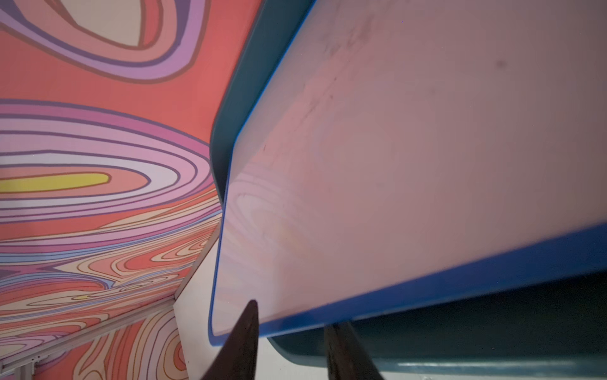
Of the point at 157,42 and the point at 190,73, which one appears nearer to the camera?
the point at 157,42

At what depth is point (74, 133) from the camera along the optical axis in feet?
0.671

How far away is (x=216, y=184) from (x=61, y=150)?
5.88 inches

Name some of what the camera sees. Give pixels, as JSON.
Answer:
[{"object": "board", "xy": [410, 148]}]

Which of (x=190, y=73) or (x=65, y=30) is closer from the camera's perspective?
(x=65, y=30)

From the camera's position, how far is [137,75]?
7.42 inches

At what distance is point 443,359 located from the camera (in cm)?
10.0

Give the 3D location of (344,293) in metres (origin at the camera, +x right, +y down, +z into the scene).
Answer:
(0.022, 0.042, 0.092)

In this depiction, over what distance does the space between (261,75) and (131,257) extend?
1.515 feet

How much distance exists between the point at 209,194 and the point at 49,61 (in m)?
0.250

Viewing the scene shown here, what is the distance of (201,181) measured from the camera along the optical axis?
1.141 feet

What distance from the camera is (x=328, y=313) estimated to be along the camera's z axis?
0.094 metres

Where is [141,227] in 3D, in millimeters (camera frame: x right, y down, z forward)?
(-271, 62, 380)

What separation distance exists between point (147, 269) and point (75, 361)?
449mm

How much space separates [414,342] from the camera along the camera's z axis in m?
0.113

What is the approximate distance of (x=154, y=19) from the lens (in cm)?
16.3

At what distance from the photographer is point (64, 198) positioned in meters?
0.261

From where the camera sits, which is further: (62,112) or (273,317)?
(62,112)
